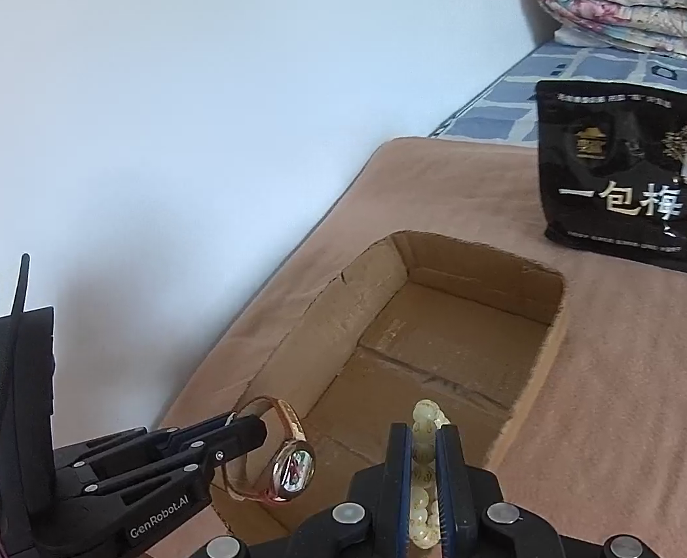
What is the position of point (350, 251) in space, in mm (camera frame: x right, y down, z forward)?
(8, -31, 457)

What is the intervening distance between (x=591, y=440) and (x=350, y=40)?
1.801ft

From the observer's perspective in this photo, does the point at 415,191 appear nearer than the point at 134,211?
No

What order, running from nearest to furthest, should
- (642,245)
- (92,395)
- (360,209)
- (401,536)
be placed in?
(401,536) < (642,245) < (92,395) < (360,209)

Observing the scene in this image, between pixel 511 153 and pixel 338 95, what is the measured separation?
0.240 metres

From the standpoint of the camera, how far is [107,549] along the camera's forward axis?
0.343 feet

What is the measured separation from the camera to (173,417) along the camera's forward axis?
393 mm

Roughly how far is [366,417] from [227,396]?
158 millimetres

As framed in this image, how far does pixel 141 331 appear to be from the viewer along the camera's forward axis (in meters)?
0.401

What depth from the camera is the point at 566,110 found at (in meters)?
0.275

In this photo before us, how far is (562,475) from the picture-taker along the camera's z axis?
0.204 meters

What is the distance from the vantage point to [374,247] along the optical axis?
1.121 ft

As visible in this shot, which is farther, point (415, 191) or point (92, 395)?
point (415, 191)

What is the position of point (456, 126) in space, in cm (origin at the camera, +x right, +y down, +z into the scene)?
(17.7, -25.9, 62.0)

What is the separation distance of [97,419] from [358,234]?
1.222 feet

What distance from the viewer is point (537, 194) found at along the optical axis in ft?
1.295

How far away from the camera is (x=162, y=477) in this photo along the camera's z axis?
5.78 inches

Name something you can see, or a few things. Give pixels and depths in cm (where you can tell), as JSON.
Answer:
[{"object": "blue checked sheet", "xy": [610, 71], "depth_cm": 60.8}, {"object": "black snack bag", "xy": [662, 182], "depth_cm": 24.5}, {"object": "pale green bead bracelet", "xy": [427, 418]}]
